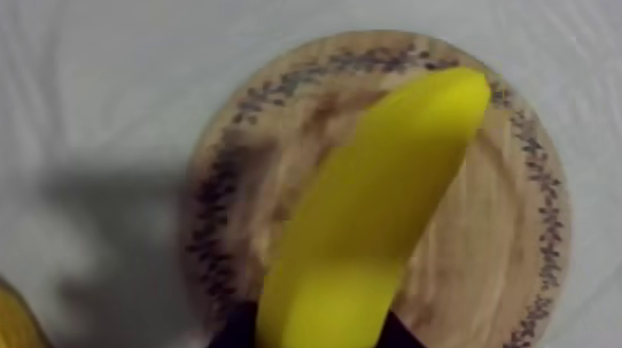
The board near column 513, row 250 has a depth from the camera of 33.5 cm.
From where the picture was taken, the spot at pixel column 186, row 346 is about 31.8 cm away.
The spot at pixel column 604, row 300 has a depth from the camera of 35.4 cm.
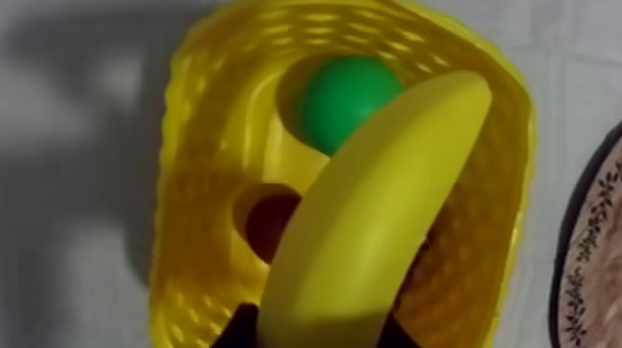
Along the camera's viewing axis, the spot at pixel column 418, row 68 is 25.5 cm out.
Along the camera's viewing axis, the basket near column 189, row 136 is 23.0 cm out.
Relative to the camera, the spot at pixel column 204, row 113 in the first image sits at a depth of 32.9 cm.
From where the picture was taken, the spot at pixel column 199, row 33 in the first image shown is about 33.3 cm away.
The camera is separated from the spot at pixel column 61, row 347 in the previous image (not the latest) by 30.7 cm.
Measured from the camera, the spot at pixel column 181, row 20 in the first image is 33.2 cm away.
